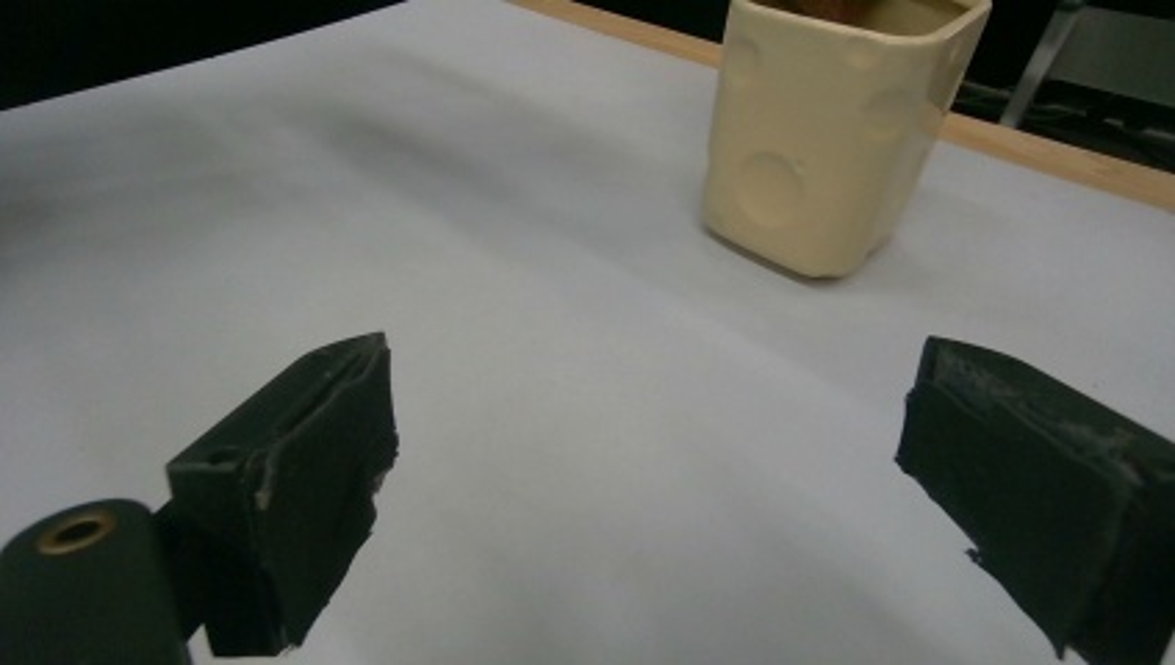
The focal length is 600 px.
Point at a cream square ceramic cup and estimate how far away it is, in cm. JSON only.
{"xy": [835, 90], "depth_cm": 21.7}
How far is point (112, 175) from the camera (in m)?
0.345
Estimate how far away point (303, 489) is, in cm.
6.8
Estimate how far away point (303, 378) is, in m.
0.076
